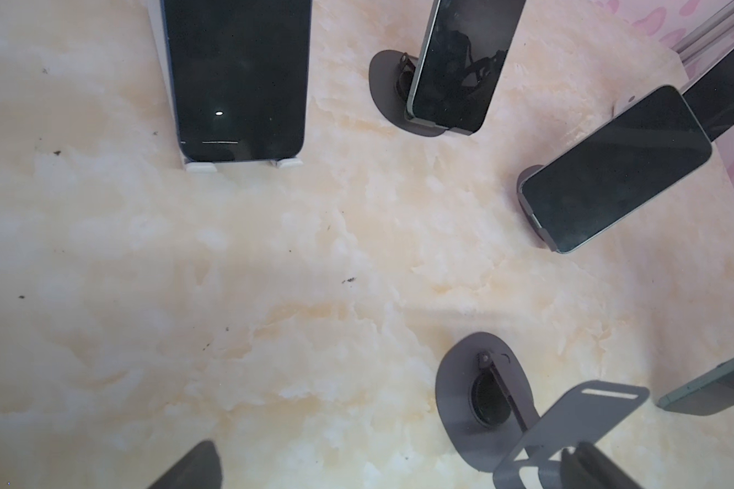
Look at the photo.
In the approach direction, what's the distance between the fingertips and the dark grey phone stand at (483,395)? ~12.5 centimeters
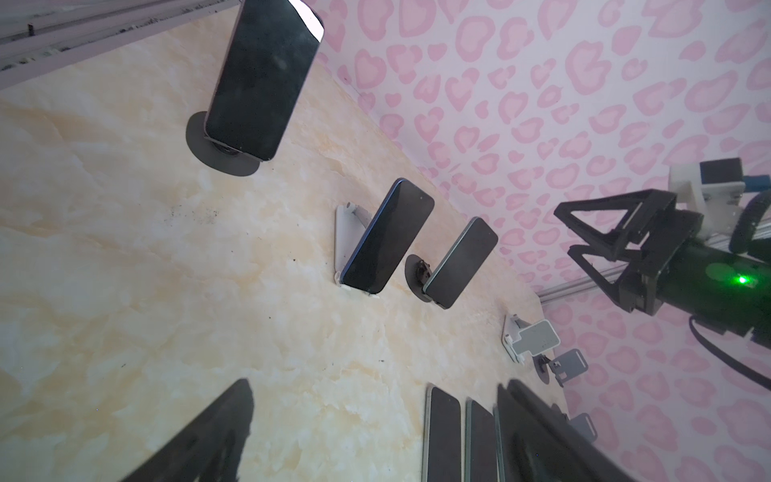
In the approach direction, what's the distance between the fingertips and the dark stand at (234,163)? ~27.4 centimeters
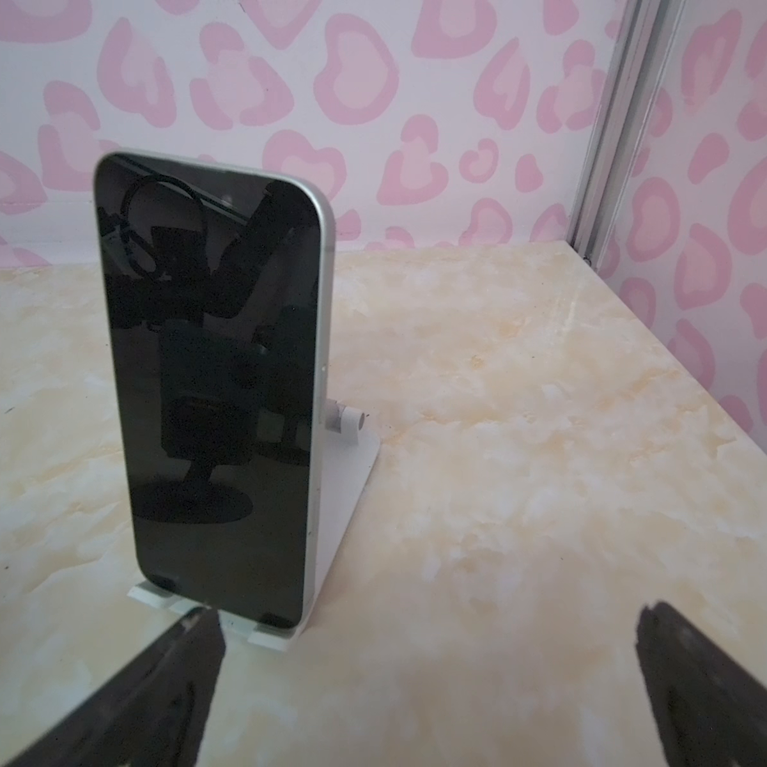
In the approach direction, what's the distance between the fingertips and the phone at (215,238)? ~5.9 centimeters
